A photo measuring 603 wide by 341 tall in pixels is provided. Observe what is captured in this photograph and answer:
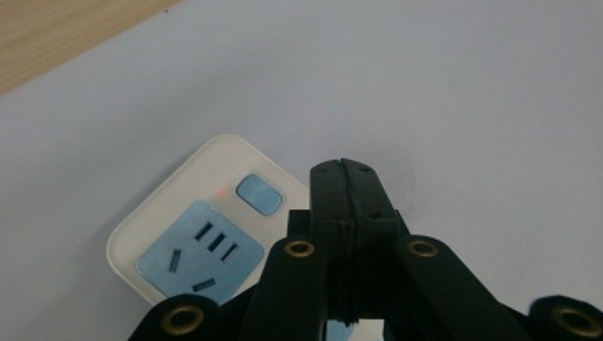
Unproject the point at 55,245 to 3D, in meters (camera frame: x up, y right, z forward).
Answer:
(-0.032, -0.105, 0.154)

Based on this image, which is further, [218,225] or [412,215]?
[412,215]

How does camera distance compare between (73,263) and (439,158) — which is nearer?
(73,263)

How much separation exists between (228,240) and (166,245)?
22 mm

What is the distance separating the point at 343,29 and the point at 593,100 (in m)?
0.184

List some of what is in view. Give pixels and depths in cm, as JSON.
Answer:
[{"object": "blue switch", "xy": [256, 193], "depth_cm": 14.8}, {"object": "small red light", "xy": [221, 192], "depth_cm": 14.5}]

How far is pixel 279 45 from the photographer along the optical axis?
21.9cm

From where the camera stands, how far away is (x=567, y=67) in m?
0.258

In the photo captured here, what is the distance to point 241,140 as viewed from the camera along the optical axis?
0.514 ft

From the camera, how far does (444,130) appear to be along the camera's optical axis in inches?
8.45

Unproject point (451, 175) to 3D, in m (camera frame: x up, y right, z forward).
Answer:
(-0.003, 0.085, 0.203)

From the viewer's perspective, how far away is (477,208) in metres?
0.196

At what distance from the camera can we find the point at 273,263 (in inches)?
2.70

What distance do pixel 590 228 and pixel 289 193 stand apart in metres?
0.180

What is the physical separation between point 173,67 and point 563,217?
0.237 meters

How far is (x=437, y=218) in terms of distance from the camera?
0.623 ft

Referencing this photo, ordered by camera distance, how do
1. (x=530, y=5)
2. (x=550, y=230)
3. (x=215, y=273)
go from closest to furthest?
(x=215, y=273)
(x=550, y=230)
(x=530, y=5)

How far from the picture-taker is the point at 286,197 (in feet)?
0.495
